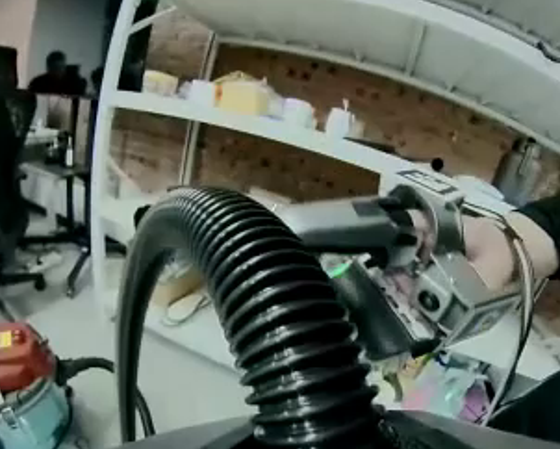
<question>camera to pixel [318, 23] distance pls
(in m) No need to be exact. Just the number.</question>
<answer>1.0</answer>
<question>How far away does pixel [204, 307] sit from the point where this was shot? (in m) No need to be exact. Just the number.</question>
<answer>1.3</answer>
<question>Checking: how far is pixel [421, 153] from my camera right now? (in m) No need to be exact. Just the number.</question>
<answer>1.3</answer>
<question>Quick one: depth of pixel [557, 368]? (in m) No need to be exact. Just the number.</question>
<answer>0.6</answer>
